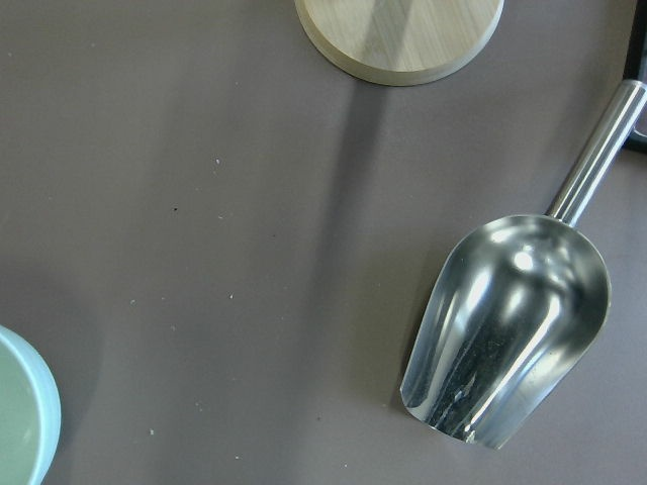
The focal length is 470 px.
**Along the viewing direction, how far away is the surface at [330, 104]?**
0.329 m

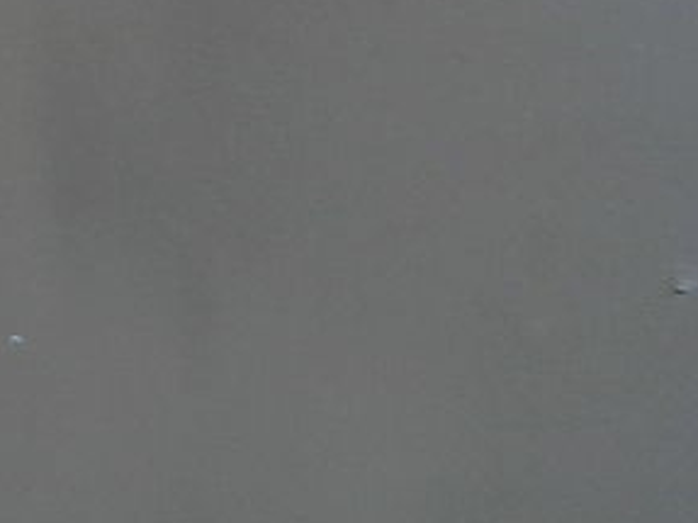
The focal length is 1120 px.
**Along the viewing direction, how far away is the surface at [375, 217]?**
0.271 m

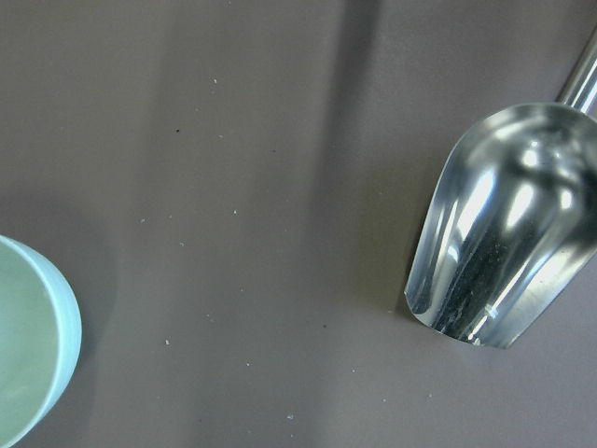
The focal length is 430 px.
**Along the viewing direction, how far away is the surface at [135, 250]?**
0.303 m

